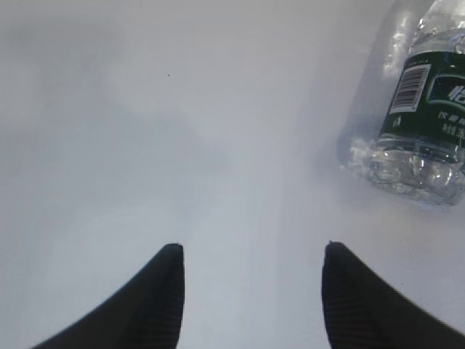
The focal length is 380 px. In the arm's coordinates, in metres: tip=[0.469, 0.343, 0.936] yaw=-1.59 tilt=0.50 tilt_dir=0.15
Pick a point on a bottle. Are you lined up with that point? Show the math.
Bottle: pixel (426, 115)
Going straight down, the gripper lands at: (268, 241)
Offset right in the picture ≈ 0.094 m
Offset up in the picture ≈ 0.078 m
Picture right, in the arm's axes = (cos(yaw), sin(yaw)) = (cos(-1.59), sin(-1.59)) = (-0.019, -1.000)
Picture up, in the arm's axes = (-sin(yaw), cos(yaw)) = (1.000, -0.019)
Move = offset right * picture right + offset up * picture up = 0.094 * (-0.019, -1.000) + 0.078 * (1.000, -0.019) = (0.076, -0.095) m
New position = tip + move = (0.469, 0.343) + (0.076, -0.095) = (0.545, 0.248) m
Length of the move = sqrt(0.076^2 + (-0.095)^2) = 0.122 m
Lined up (within 0.02 m)? 0.122 >= 0.02, so no
